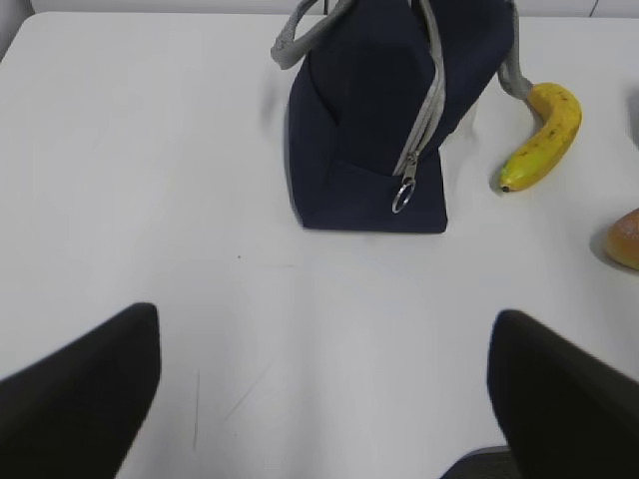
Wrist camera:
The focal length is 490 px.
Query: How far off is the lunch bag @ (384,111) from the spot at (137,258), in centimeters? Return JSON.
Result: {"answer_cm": 25.1}
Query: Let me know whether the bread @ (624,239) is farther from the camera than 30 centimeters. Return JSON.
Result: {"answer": true}
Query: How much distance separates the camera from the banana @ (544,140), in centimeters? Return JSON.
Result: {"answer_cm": 52.2}
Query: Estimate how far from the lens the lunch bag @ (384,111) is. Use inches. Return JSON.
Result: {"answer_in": 14.4}
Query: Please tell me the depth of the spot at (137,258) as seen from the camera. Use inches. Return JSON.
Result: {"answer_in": 17.3}
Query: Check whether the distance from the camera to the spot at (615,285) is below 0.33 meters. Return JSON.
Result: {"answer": false}
